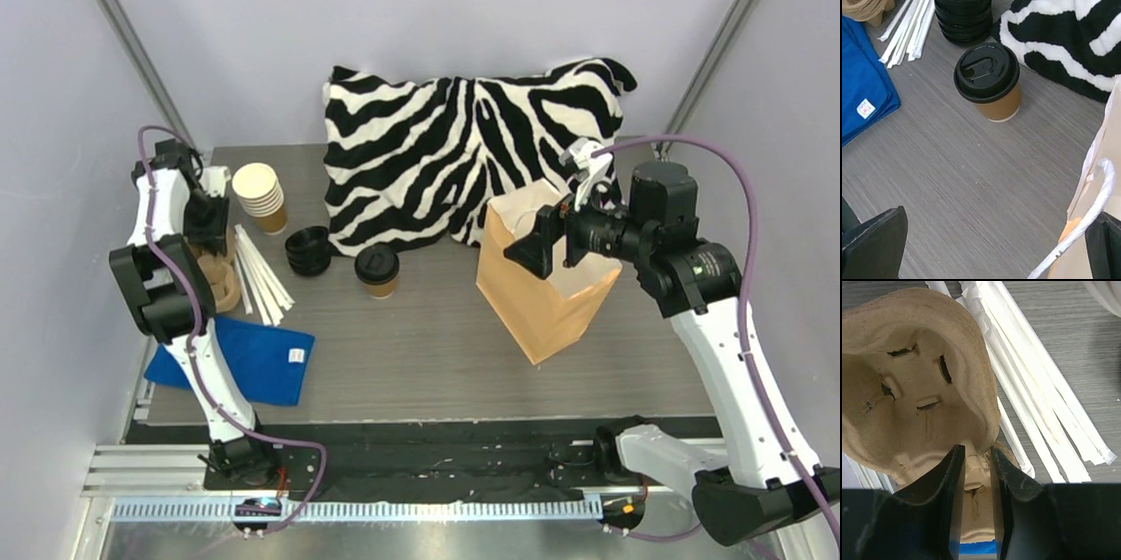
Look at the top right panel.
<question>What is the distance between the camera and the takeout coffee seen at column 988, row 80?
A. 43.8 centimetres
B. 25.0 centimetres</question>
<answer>A</answer>
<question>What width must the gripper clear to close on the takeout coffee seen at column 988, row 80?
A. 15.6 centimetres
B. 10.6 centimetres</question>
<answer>B</answer>
